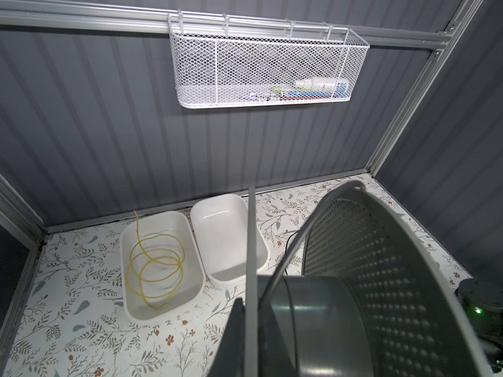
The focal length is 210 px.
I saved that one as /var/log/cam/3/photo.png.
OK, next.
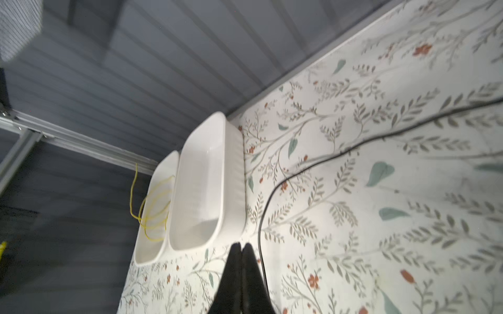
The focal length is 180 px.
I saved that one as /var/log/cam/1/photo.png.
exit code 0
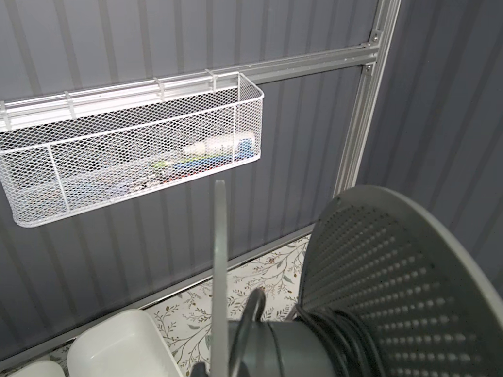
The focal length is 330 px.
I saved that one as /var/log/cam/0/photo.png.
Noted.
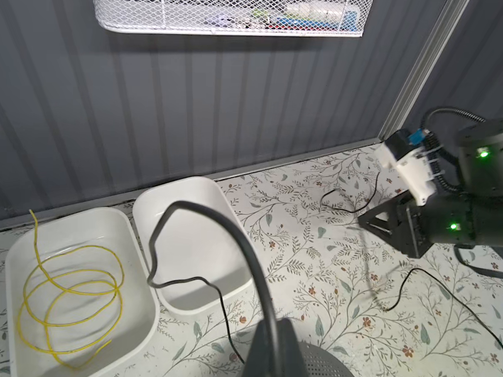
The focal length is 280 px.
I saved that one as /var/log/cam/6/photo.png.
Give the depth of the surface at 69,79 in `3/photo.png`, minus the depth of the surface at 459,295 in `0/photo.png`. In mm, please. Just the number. 318
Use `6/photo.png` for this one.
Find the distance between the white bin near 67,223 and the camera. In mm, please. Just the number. 488
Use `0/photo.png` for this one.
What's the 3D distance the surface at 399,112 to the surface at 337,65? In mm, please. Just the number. 192
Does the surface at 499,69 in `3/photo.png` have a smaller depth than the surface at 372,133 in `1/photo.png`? no
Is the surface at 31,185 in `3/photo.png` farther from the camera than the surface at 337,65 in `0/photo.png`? no
